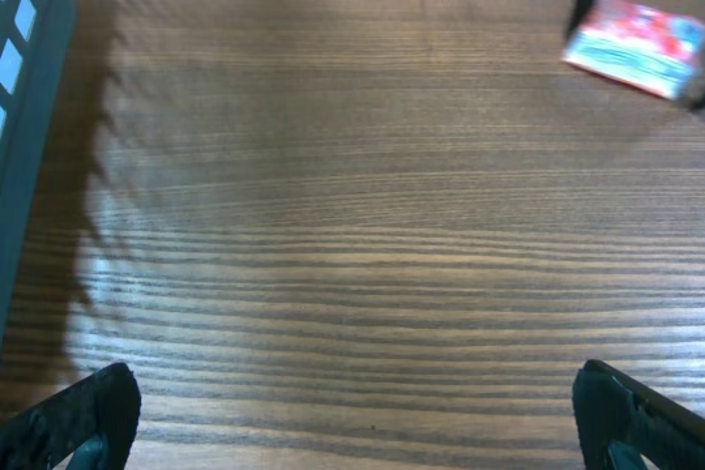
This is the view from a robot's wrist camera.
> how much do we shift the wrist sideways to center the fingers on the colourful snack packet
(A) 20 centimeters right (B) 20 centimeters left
A
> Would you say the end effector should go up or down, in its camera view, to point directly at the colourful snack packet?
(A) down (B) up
B
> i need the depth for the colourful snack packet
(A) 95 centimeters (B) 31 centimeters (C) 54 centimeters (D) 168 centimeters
B
